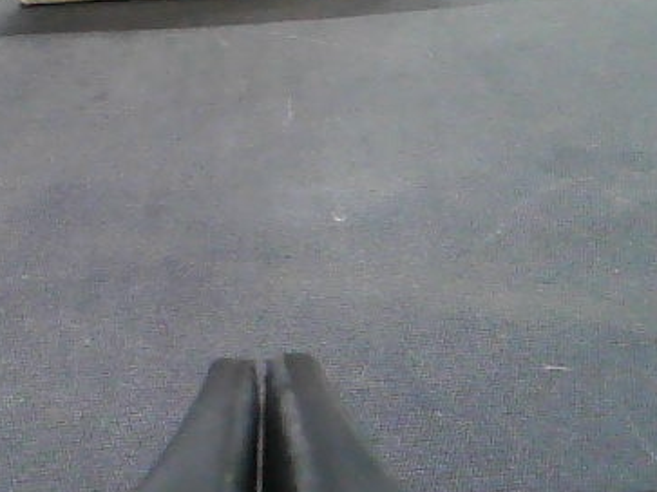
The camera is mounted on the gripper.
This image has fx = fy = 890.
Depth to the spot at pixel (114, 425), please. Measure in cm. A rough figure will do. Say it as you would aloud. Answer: Thirty-seven centimetres.
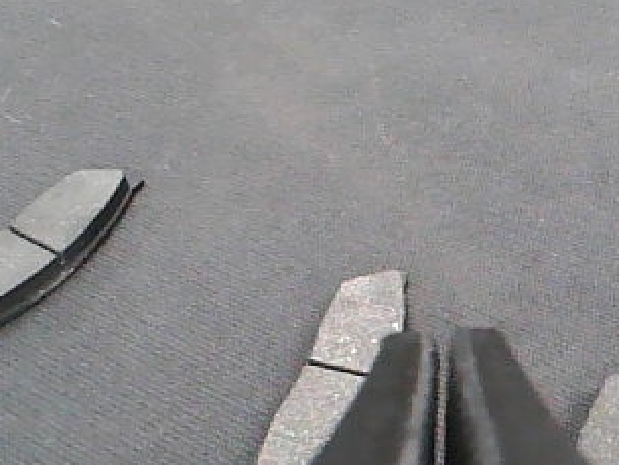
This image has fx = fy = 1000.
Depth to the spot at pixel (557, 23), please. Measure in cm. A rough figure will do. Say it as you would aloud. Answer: Fifty-one centimetres.
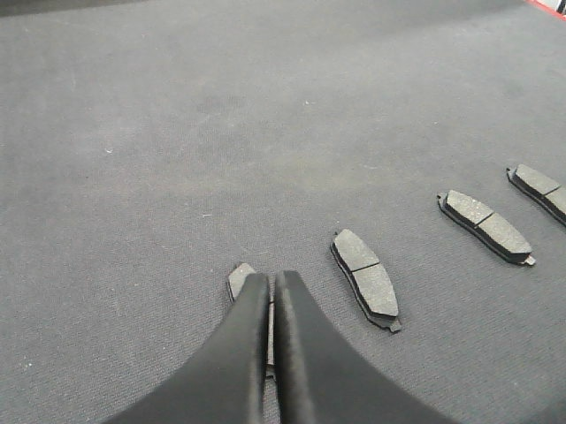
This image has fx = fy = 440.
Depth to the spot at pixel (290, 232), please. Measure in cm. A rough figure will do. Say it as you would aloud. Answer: Forty-six centimetres.
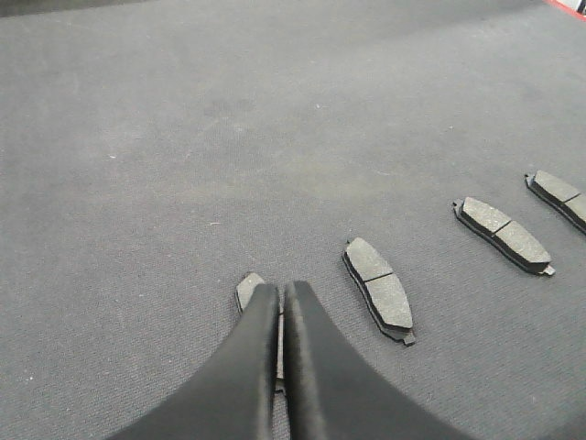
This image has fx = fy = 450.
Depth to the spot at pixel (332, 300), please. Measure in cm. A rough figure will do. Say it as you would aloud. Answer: Forty-one centimetres.
